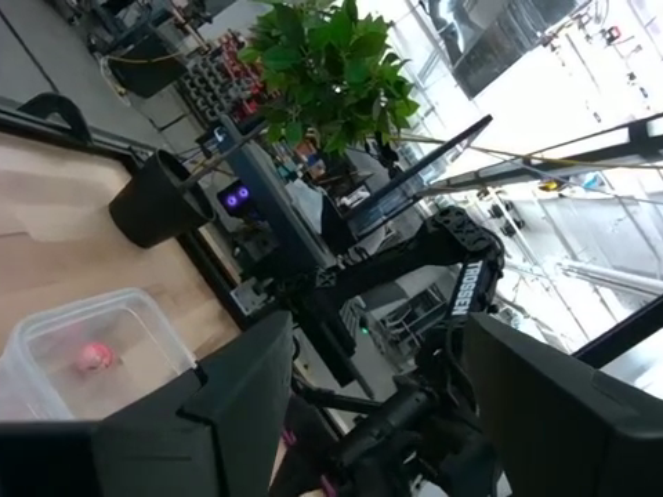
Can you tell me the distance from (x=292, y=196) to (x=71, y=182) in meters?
0.76

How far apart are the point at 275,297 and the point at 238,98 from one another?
3503 mm

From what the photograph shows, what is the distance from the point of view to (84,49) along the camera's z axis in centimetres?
341.0

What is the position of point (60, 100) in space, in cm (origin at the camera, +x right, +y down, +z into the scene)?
(-35.6, -19.5, 59.0)

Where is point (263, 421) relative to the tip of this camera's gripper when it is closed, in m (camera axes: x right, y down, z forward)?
(-0.024, 0.010, -0.032)

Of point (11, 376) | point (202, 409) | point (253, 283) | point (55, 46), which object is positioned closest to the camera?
point (202, 409)

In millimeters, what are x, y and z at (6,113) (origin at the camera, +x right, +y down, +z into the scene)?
(-362, -150, 501)

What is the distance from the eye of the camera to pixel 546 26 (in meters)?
3.25

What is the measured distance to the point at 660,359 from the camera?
10.744 feet

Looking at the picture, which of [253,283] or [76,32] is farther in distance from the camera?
[76,32]

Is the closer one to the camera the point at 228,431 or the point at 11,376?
the point at 228,431

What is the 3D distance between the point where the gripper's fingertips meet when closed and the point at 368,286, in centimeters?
62.0

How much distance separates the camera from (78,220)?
53.5cm

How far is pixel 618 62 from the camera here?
3007 mm

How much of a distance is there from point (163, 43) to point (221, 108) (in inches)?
25.97

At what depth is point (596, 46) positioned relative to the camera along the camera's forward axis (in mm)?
3110

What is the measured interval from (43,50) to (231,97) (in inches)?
58.74

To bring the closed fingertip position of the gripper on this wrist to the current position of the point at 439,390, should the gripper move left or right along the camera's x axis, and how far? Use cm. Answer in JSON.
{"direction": "right", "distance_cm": 9.6}

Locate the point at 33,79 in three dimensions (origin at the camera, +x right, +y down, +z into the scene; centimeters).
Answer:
(-158.6, -90.2, 239.7)

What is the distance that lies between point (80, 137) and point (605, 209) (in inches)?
165.96

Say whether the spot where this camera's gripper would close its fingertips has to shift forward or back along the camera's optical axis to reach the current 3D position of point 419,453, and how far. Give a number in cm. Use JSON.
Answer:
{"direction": "forward", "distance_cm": 29.6}

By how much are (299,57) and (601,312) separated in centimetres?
450.6

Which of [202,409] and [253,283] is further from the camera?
[253,283]

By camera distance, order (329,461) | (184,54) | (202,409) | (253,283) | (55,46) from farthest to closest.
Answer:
(184,54)
(55,46)
(253,283)
(329,461)
(202,409)

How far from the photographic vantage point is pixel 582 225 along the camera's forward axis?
4.19 meters

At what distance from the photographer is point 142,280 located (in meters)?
0.59

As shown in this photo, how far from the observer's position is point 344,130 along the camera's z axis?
62.9 centimetres
